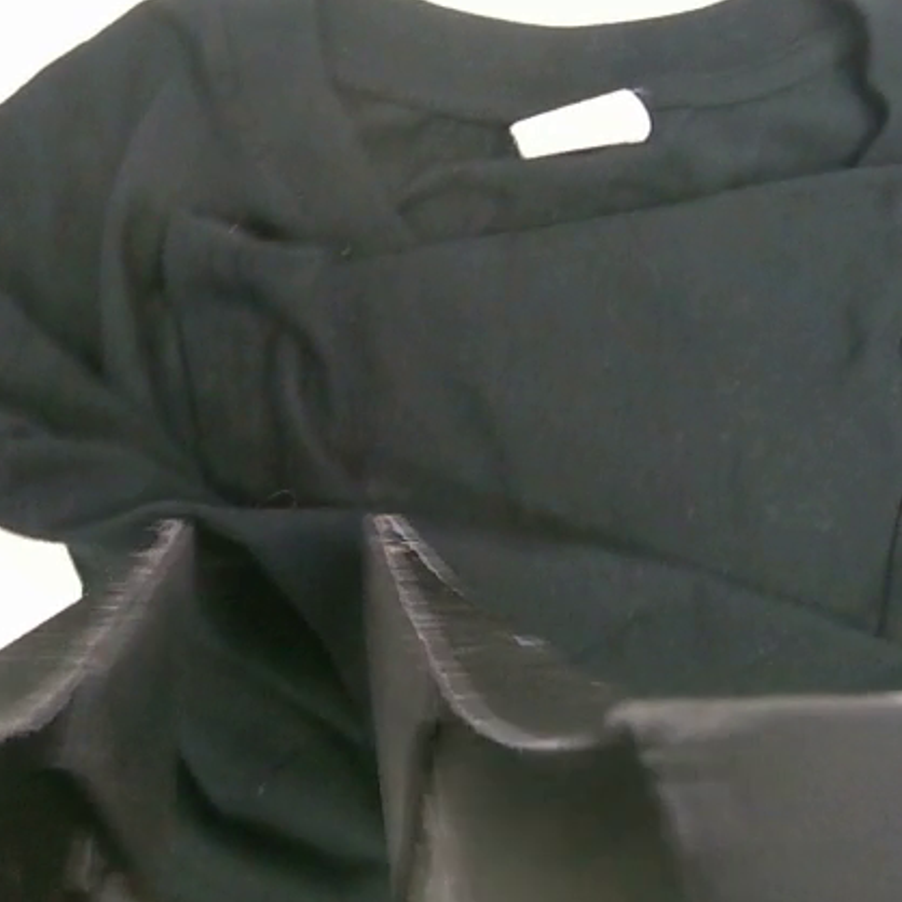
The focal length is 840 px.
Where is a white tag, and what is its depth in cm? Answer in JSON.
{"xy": [605, 119], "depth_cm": 22.0}
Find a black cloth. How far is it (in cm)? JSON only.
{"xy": [244, 279], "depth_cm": 20.1}
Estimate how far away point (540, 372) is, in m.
0.209
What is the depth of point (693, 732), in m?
0.034
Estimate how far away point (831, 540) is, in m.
0.215
